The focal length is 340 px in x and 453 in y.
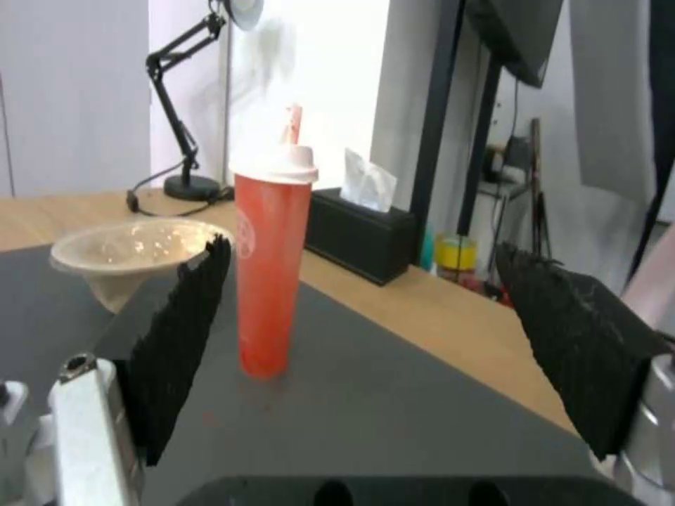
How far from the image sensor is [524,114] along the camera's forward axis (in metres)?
2.323

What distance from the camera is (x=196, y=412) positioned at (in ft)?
1.096

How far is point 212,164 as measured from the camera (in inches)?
43.75

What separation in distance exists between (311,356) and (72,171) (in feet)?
3.756

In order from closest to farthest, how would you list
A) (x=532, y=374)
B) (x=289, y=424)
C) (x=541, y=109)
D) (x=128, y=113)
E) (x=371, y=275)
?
(x=289, y=424) < (x=532, y=374) < (x=371, y=275) < (x=128, y=113) < (x=541, y=109)

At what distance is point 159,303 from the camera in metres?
0.088

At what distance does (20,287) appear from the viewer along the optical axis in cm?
43.7

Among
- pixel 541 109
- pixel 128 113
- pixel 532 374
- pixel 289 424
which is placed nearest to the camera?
pixel 289 424

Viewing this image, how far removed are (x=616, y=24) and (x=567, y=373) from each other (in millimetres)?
1568

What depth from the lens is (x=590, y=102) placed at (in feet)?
4.836

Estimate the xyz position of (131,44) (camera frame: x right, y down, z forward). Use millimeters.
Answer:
(-719, -542, 1178)

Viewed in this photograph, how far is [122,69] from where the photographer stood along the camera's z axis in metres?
1.176

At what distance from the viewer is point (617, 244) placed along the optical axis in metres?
2.143

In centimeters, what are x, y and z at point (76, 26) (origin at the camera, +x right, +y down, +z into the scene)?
(-80.5, -52.1, 104.3)

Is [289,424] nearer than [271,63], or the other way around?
[289,424]

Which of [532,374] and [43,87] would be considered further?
[43,87]

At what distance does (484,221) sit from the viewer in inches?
62.73

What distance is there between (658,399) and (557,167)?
8.696 feet

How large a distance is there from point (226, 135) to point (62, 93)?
1.672 ft

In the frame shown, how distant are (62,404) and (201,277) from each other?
45mm

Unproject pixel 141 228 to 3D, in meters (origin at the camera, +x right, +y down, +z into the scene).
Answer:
(-0.284, -0.026, 0.491)

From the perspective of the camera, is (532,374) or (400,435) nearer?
(400,435)

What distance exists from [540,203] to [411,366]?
2.183m
